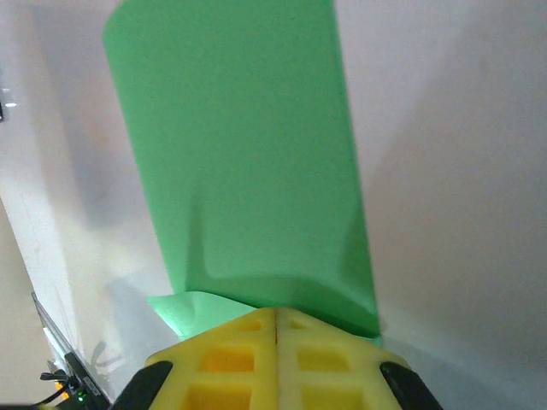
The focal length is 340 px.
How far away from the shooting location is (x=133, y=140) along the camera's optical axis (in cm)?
14.1

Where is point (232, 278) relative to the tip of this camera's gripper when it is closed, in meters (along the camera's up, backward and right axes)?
(0.008, -0.025, -0.015)

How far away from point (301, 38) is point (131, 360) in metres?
0.262

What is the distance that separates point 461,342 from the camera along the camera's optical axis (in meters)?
0.066

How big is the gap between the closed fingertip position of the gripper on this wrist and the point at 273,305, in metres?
0.013

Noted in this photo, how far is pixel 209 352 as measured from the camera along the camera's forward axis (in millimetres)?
70

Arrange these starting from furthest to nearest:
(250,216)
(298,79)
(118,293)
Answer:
(118,293), (250,216), (298,79)

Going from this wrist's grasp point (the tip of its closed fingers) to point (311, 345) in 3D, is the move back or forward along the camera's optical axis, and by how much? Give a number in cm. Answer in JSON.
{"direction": "back", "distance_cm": 2.3}

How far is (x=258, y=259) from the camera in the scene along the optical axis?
0.105 m

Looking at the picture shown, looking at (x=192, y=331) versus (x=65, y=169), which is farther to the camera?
(x=65, y=169)

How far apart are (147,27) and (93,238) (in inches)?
6.41

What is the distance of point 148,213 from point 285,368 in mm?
110

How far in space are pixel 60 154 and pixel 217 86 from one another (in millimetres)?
183

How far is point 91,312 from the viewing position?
0.993 ft

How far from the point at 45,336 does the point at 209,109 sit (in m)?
0.749

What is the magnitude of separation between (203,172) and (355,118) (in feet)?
0.193

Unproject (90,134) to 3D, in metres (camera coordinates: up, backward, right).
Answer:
(0.037, -0.175, -0.095)

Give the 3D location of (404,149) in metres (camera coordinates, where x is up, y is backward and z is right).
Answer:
(0.011, -0.063, 0.025)

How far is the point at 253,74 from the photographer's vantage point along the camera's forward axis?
3.29 inches

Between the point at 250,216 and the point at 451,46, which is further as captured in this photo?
the point at 250,216

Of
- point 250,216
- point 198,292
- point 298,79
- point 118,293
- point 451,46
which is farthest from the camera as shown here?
point 118,293

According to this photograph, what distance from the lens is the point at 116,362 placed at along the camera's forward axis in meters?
0.288

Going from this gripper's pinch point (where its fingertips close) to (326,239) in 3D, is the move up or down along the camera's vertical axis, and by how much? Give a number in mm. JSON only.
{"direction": "up", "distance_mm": 25}

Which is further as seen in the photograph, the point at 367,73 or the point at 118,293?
the point at 118,293

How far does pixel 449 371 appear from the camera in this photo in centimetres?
7.0

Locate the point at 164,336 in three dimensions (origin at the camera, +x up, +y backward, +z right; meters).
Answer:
(-0.073, -0.184, -0.059)

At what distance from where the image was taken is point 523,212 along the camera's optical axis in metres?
0.053
